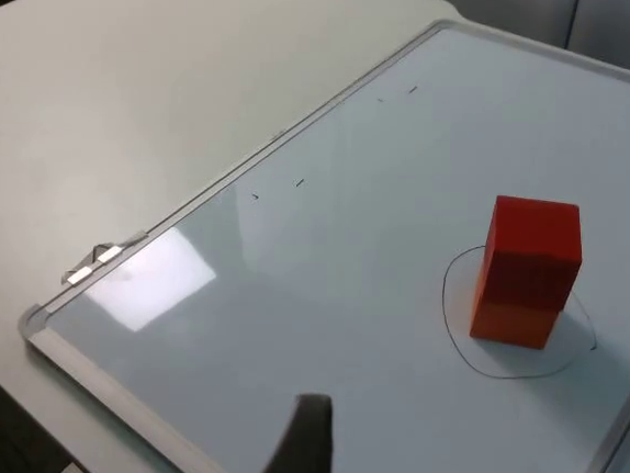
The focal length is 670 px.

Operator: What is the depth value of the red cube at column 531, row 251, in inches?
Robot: about 15.7in
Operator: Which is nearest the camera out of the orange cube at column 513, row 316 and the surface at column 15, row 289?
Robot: the orange cube at column 513, row 316
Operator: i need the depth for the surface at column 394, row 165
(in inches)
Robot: about 24.5in
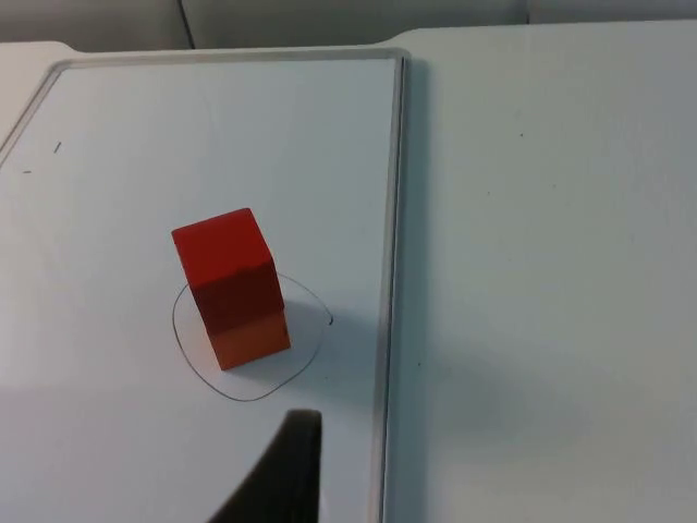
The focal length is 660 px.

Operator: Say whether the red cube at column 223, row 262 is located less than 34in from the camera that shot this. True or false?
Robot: true
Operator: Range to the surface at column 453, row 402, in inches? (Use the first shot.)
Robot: about 17.3in
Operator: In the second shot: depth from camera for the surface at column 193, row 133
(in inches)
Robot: about 25.0in
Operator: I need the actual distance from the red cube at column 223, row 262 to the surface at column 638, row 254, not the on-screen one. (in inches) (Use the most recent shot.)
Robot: about 12.0in
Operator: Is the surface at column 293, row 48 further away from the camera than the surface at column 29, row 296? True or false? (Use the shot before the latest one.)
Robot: true
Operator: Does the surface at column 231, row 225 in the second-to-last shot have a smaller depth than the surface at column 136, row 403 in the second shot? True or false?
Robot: false
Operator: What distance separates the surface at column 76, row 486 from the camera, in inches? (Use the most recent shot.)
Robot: about 16.2in
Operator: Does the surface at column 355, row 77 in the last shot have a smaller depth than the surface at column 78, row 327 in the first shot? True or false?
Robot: false
